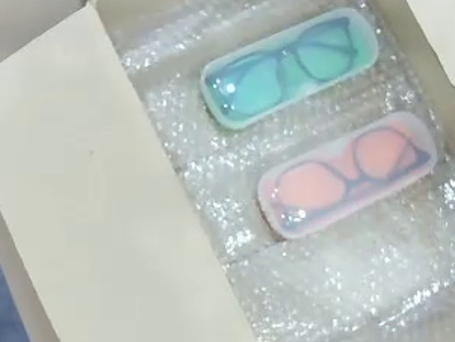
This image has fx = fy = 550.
Say the depth of the pink case @ column 348, row 173. Measure in cm. Round it.
The distance from the camera to the pink case @ column 348, row 173 is 47 centimeters.
With the gripper opened to 4.4 centimeters, will the pink case @ column 348, row 173 fit between the fingers? Yes or no?
No.
How far does the pink case @ column 348, row 173 sit from the mint-green case @ column 294, row 67, in cm? Round it.
Taking depth into account, the mint-green case @ column 294, row 67 and the pink case @ column 348, row 173 are 10 centimeters apart.
i need the depth for the mint-green case @ column 294, row 67
Measure in cm. Round it.
The range from the camera to the mint-green case @ column 294, row 67 is 46 centimeters.
